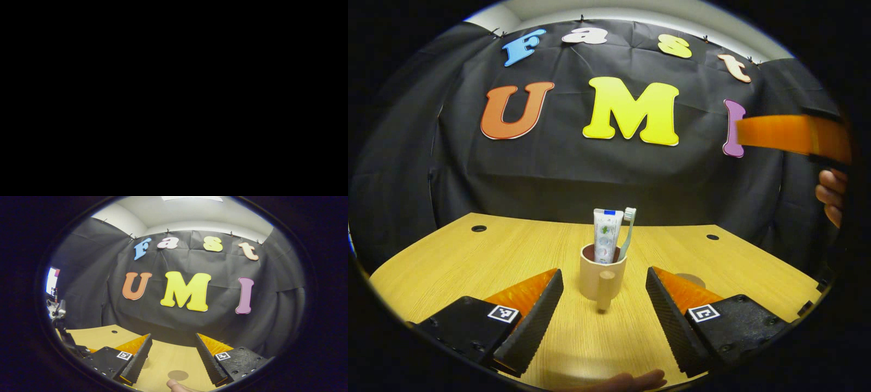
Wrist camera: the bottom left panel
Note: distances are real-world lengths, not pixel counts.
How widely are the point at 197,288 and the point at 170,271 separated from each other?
10.72 inches

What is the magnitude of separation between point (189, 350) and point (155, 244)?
4.026 feet

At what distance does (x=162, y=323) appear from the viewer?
60.8 centimetres

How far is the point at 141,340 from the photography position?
11.4 cm

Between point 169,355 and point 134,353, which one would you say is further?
point 169,355

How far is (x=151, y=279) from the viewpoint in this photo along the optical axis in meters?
0.72

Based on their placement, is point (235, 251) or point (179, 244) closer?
point (235, 251)

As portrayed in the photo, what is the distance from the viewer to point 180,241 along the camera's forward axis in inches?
29.44

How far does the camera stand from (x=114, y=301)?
737 millimetres

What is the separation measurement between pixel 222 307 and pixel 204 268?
1.183 feet

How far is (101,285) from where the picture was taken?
0.72 meters

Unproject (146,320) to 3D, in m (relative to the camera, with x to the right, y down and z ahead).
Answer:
(-0.226, 0.218, 0.633)

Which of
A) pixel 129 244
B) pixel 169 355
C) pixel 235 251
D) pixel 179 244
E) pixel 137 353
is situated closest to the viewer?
pixel 137 353

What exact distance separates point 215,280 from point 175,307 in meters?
0.36

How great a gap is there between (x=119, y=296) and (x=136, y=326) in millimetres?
379

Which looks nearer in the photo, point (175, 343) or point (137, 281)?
point (175, 343)

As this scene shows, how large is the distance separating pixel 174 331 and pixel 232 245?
3.337 ft

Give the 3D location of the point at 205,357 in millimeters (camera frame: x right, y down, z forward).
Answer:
(37, 85, 76)

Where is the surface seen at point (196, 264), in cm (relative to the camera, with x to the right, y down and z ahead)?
(17.1, -28.9, 64.5)

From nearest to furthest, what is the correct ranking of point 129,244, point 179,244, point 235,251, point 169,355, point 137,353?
point 137,353 < point 169,355 < point 235,251 < point 179,244 < point 129,244

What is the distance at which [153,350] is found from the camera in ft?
1.49

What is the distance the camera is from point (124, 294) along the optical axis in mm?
730

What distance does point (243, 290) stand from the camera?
0.47 metres
